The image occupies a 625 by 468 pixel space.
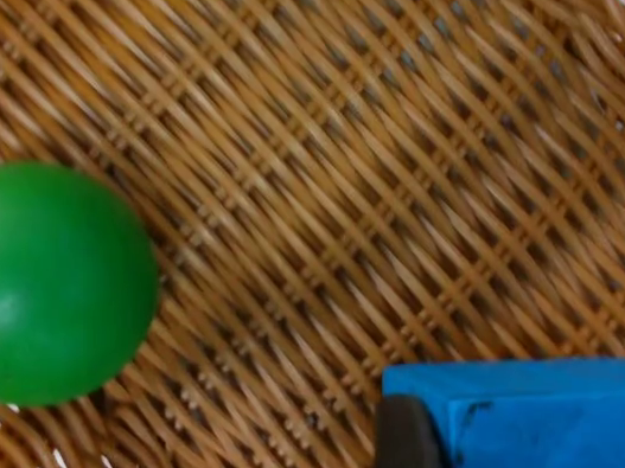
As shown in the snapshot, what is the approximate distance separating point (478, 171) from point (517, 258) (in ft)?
0.07

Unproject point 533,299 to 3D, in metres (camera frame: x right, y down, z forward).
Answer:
(0.049, 0.015, 0.162)

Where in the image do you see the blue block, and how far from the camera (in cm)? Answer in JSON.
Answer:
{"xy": [567, 437], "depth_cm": 11.0}

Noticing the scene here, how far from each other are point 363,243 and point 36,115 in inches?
2.95

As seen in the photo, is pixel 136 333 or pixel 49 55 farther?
pixel 49 55

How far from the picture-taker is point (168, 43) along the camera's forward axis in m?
0.16

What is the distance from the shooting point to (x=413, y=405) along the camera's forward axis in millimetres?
109

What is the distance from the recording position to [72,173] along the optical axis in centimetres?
13.5

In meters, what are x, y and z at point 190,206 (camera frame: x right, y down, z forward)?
(-0.027, -0.006, 0.157)

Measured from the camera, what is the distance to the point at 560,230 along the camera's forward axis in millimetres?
162

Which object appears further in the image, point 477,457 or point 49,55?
point 49,55

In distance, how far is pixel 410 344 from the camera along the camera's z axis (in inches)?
6.30

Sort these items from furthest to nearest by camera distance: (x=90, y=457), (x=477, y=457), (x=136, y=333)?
(x=90, y=457) → (x=136, y=333) → (x=477, y=457)

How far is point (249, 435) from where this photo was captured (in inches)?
6.23

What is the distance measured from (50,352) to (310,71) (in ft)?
0.26

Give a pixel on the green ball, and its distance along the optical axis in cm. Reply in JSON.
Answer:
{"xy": [37, 284], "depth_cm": 12.0}

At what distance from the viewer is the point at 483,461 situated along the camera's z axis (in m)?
0.11

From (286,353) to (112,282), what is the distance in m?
0.05

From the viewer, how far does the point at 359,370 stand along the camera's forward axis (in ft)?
0.52
